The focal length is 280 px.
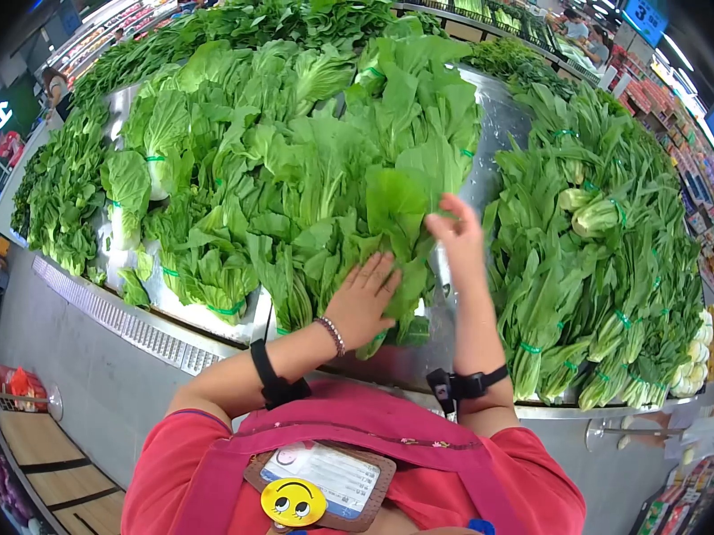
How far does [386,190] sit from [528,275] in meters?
0.28

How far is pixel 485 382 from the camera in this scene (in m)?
0.34

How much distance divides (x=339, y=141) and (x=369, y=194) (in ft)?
0.33

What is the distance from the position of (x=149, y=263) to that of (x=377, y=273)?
585 millimetres

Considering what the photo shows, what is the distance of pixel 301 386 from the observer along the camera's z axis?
364mm

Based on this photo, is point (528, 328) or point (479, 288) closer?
point (479, 288)

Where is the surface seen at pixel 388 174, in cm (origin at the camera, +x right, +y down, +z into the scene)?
(4.3, -13.0, 36.9)

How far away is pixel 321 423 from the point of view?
0.20m

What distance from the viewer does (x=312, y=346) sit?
1.089ft

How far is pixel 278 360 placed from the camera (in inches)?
12.42

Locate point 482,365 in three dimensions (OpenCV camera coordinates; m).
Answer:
(0.177, 0.136, 0.341)

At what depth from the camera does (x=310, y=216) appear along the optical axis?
417 mm

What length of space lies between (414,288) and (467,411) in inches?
8.41

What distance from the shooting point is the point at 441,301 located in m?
0.52

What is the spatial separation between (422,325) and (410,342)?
0.136 feet

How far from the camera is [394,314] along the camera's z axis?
0.44m

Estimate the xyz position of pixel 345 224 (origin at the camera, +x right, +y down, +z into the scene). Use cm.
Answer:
(-1.7, -6.5, 40.9)

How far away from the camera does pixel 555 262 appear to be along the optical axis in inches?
14.60

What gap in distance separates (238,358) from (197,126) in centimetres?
46.9
